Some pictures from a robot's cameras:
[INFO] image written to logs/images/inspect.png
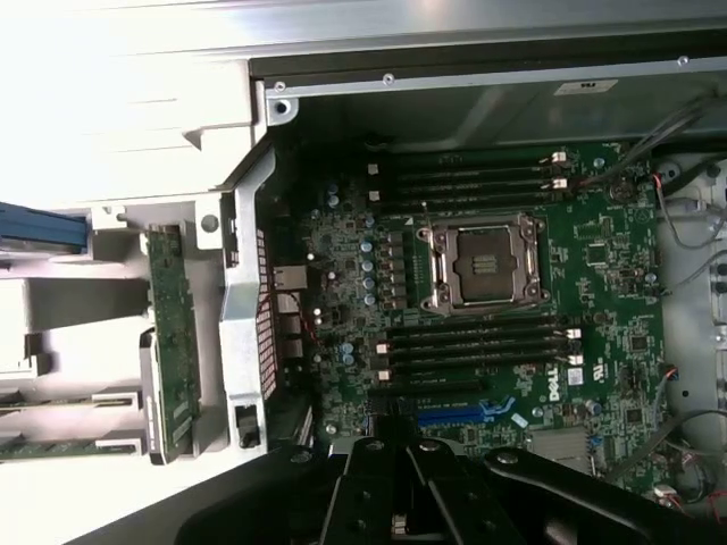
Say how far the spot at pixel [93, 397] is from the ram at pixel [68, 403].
31mm
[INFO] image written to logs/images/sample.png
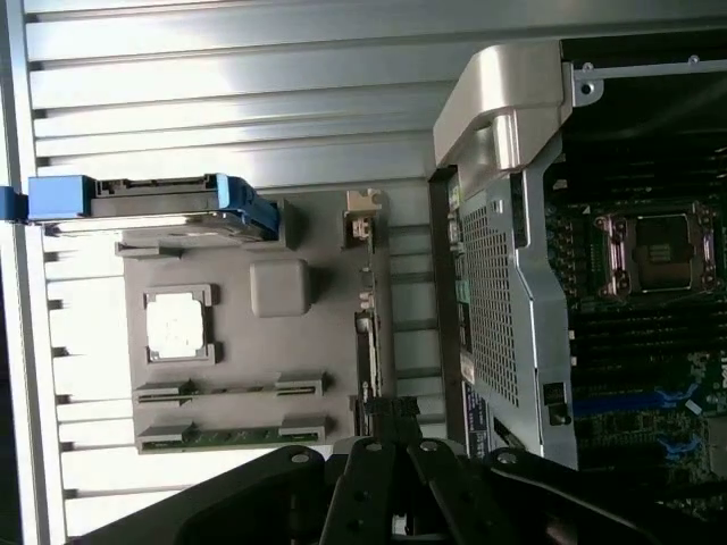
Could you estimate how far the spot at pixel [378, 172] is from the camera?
370mm
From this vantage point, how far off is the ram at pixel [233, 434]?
357mm
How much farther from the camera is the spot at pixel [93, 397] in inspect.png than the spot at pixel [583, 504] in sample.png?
258mm
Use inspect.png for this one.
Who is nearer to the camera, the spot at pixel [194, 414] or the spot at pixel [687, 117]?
The spot at pixel [687, 117]
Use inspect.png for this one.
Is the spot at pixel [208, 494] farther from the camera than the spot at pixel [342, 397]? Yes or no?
No
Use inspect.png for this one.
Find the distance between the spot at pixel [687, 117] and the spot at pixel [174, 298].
352mm
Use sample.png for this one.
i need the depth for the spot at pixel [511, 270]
224mm
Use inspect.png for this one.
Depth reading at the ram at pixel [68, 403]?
354mm
